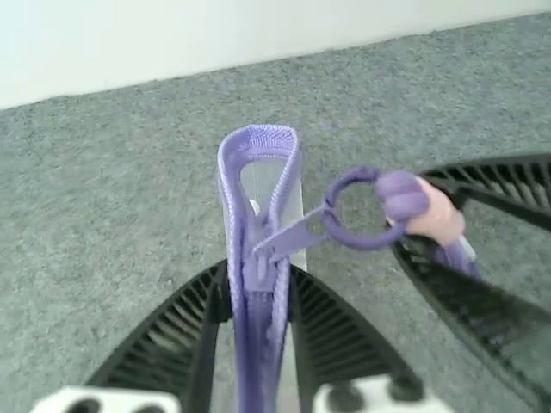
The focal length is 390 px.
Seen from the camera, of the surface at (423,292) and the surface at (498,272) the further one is the surface at (498,272).
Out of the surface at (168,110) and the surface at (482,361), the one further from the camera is the surface at (168,110).
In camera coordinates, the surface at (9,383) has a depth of 30.3cm.
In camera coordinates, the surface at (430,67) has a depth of 47.8cm.
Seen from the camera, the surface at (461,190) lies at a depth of 11.5cm.
